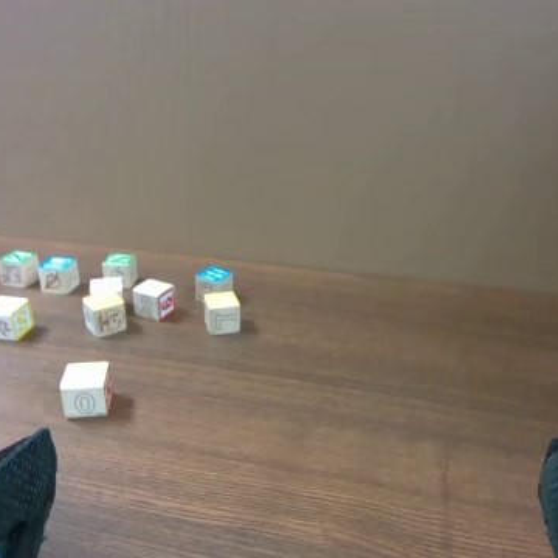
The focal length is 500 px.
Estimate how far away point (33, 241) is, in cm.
67.8
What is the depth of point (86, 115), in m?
0.605
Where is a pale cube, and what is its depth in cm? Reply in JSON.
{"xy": [84, 385], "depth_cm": 35.9}
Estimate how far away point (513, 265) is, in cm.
60.7
